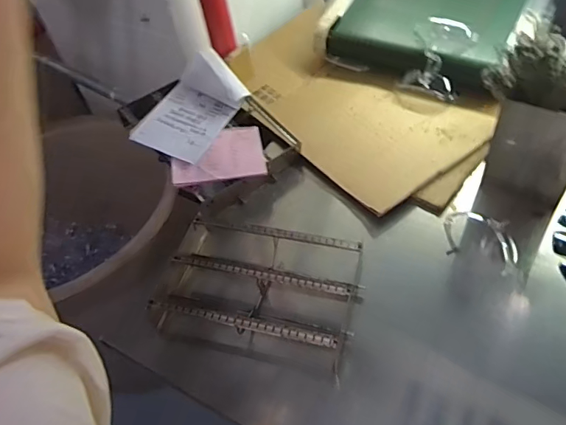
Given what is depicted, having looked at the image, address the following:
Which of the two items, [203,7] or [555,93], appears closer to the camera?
[555,93]

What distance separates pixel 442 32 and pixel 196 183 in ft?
2.09

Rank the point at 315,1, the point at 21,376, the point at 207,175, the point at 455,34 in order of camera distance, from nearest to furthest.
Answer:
the point at 21,376
the point at 207,175
the point at 455,34
the point at 315,1

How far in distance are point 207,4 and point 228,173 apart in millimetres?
373

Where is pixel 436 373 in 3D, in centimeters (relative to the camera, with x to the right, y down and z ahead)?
(45.2, 47.3, 132.2)

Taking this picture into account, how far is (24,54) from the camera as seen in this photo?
1.126 ft

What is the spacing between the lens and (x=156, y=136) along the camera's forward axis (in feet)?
3.02

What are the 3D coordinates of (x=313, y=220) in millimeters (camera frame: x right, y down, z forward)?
(101, 25, 1492)

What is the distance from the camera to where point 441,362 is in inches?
52.42

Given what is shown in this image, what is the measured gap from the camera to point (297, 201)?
149.0cm

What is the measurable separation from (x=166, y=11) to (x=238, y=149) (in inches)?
15.20

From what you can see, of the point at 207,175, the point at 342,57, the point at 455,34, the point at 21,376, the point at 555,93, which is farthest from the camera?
the point at 342,57

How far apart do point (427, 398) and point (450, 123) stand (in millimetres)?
795

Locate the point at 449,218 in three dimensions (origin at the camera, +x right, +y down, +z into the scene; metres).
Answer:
(0.310, 0.012, 0.834)

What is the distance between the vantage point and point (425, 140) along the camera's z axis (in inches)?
37.54

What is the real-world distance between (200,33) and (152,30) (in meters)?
0.16

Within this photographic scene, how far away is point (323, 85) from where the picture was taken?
1.13 m

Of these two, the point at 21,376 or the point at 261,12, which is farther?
the point at 261,12

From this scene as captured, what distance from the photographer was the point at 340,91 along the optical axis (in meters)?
1.10

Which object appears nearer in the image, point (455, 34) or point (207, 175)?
point (207, 175)

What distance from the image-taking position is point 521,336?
140.7 centimetres

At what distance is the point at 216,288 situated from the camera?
2.409 ft

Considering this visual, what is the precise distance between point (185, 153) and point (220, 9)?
1.090 ft
